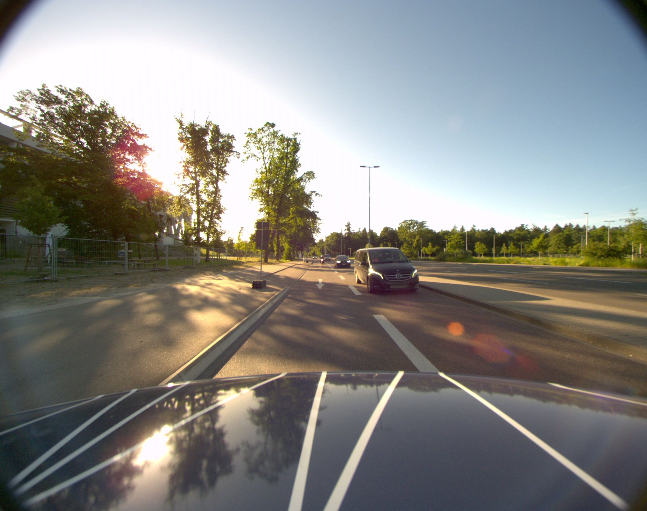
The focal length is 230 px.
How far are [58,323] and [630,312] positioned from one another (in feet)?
45.4

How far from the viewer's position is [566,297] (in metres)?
7.98

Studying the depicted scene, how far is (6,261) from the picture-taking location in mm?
19643

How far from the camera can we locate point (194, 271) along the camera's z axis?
709 inches

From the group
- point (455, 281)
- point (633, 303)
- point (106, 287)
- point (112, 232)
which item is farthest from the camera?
point (112, 232)

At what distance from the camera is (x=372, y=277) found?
9281mm

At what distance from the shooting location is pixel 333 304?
25.5 ft

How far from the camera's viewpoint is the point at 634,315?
18.1ft

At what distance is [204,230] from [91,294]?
21757 millimetres

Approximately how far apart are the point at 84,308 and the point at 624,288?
19.7 metres

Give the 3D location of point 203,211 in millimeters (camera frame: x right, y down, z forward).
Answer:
(-15608, -5939, 29286)

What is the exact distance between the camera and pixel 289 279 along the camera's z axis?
642 inches

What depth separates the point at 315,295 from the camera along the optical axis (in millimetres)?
9751

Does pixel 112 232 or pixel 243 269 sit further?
pixel 112 232

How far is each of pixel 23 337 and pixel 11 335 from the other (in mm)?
390

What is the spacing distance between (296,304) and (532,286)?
1115 cm

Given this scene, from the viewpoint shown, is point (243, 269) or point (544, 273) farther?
point (243, 269)

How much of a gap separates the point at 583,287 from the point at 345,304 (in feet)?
35.4

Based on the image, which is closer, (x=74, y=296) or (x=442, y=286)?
(x=74, y=296)

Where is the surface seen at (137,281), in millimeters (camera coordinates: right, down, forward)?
(-9644, 1216, 11708)

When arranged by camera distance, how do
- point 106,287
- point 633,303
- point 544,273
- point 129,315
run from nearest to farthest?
1. point 129,315
2. point 633,303
3. point 106,287
4. point 544,273

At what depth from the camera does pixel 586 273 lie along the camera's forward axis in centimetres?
1662

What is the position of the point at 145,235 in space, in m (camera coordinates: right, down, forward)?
(-19.45, -2.48, 24.59)
